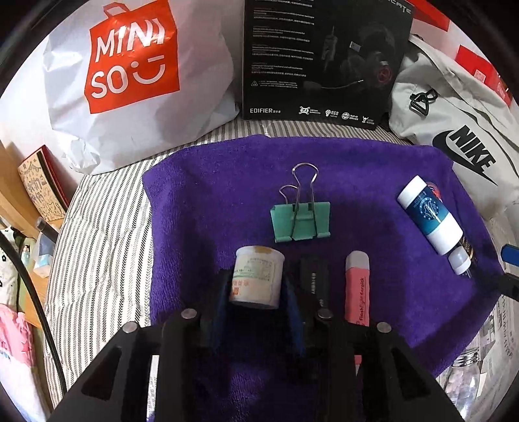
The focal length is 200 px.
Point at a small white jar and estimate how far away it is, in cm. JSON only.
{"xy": [258, 267], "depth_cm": 10.3}
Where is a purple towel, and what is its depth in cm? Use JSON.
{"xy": [211, 195], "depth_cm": 14.7}
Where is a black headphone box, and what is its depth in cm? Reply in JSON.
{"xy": [319, 60], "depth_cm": 16.3}
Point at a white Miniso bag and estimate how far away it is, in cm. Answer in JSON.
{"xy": [139, 76], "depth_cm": 9.9}
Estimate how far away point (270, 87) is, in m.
0.195
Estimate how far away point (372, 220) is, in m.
0.153
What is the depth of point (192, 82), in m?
0.133
